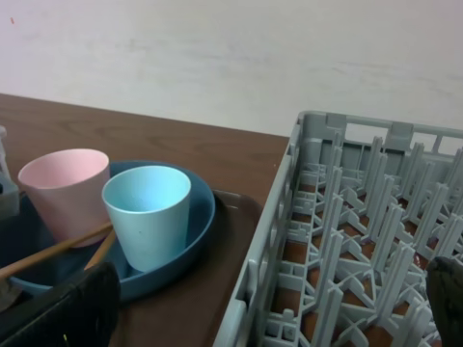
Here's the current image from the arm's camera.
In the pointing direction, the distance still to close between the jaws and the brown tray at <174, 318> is 119 mm.
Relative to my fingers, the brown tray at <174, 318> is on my left.
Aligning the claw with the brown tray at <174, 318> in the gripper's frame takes 80 mm to the left and 154 mm down.
